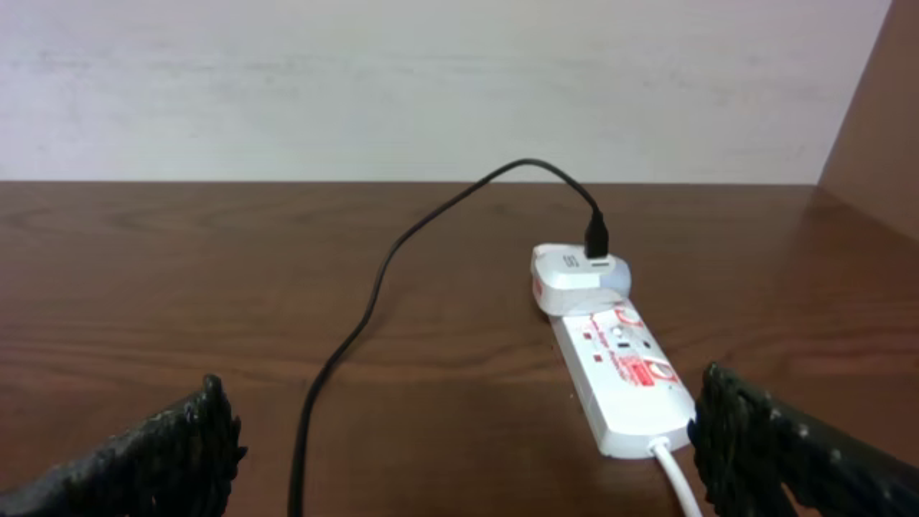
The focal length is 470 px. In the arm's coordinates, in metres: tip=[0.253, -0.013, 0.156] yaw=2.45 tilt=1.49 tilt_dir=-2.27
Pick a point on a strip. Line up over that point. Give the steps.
Strip: pixel (616, 365)
Going straight down, the gripper lands: below the image
Gap right in the image ≈ 0.106 m
Gap up in the image ≈ 0.163 m
Image right, in the arm's axes = (cos(yaw), sin(yaw)) = (cos(2.45), sin(2.45)) = (-0.770, 0.638)
Image up, in the arm's axes = (-sin(yaw), cos(yaw)) = (-0.638, -0.770)
Move = gap right × image right + gap up × image up = 0.106 × (-0.770, 0.638) + 0.163 × (-0.638, -0.770) = (-0.186, -0.058) m
Goal = tip + move = (0.253, -0.013) + (-0.186, -0.058) = (0.067, -0.071) m
Length of the move = √((-0.186)² + (-0.058)²) = 0.195 m
Lined up to begin with (within 0.02 m)? 0.195 ≥ 0.02, so no
